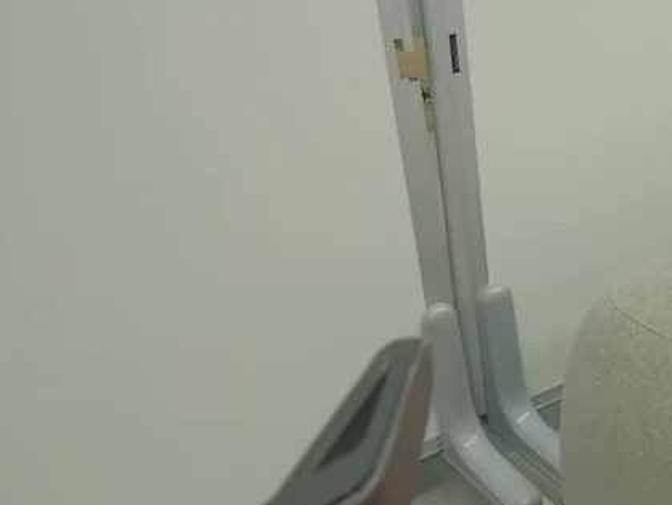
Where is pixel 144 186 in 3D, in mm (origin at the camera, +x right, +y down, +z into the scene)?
(-144, -50, 695)

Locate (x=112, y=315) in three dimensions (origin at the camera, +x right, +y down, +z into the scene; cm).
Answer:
(-17.5, 5.3, 71.2)

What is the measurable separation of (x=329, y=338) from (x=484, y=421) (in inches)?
8.82

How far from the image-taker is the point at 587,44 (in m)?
0.807

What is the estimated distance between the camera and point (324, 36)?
0.715m

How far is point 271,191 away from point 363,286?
0.129 meters

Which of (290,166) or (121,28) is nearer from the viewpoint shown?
(121,28)

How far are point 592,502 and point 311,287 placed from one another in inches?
12.86

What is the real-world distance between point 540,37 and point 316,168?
26.1 centimetres

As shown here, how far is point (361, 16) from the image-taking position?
2.367 ft

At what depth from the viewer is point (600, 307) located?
0.589 metres

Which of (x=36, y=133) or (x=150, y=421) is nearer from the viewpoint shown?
(x=36, y=133)

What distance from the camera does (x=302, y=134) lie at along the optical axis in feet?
2.391

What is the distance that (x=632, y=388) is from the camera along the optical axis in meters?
0.526

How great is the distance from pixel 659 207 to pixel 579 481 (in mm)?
434

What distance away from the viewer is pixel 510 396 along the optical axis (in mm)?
864

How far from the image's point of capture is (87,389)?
0.720 metres

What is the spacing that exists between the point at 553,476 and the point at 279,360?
0.301 m

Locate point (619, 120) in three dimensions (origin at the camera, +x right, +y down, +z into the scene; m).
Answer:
(0.309, -0.151, 0.848)

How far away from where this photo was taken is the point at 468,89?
2.538 feet
